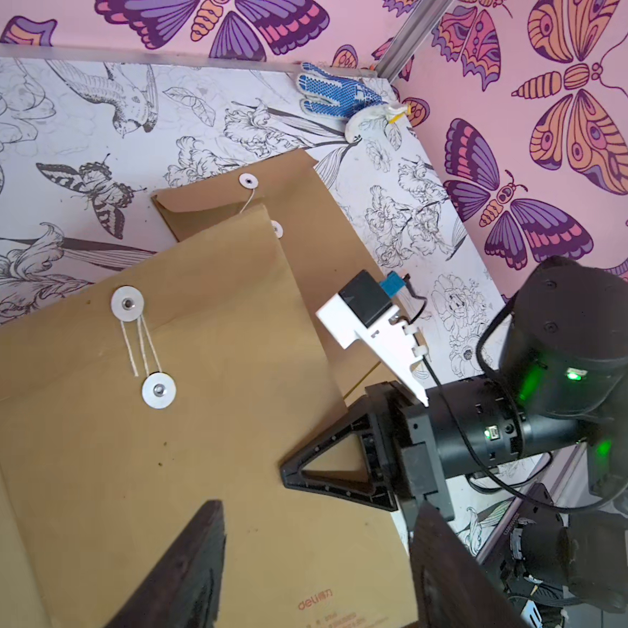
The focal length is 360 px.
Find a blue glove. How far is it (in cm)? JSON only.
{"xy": [340, 97], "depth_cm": 60.7}
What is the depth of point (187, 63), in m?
0.49
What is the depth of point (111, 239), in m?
0.36
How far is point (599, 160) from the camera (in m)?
0.55
